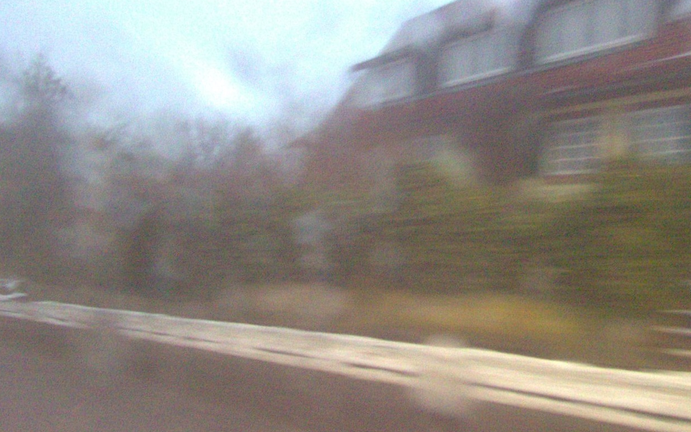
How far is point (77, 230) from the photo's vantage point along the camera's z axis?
14.0 meters

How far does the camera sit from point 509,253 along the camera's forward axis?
6.77 m

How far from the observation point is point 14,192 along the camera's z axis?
51.3 feet

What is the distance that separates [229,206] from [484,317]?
5.27 meters

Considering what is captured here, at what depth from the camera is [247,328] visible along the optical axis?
9305 mm

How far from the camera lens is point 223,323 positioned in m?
10.1

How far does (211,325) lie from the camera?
9602 millimetres

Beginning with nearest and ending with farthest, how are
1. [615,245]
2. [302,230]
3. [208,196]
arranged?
[615,245] → [302,230] → [208,196]

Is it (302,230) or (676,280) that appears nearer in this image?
(676,280)

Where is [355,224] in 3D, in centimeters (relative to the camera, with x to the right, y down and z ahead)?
(16, 12, 829)

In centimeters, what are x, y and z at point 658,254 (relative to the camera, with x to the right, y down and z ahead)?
(328, 39, 577)

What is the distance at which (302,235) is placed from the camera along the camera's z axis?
900 centimetres

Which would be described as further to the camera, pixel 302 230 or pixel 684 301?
pixel 302 230

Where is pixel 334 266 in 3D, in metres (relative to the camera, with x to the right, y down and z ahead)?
(-0.18, 0.76, 8.59)

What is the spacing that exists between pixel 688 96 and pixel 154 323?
31.8 ft

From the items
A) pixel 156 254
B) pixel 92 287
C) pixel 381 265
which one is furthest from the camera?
pixel 92 287

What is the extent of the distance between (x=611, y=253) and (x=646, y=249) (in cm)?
33

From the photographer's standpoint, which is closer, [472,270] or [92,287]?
[472,270]

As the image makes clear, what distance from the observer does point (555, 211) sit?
6.44m

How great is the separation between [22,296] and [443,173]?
1527 cm

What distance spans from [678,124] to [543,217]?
12.6ft

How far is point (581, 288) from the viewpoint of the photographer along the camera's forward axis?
244 inches

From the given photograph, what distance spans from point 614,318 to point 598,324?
0.19 meters
